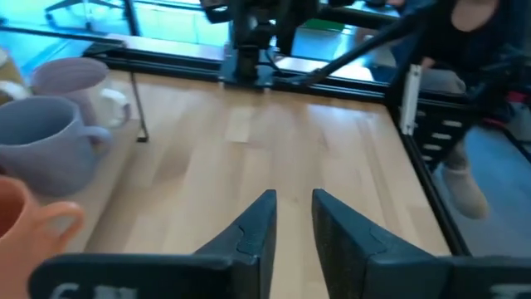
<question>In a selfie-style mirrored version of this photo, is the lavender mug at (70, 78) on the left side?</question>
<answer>No.</answer>
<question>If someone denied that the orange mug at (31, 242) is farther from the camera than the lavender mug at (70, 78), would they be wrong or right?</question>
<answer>Right.</answer>
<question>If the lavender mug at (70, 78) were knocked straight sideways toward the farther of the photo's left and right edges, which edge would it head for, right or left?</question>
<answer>Right.</answer>
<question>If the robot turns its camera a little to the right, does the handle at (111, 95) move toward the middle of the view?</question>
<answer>No.</answer>
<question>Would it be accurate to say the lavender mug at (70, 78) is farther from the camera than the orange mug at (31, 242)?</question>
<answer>Yes.</answer>
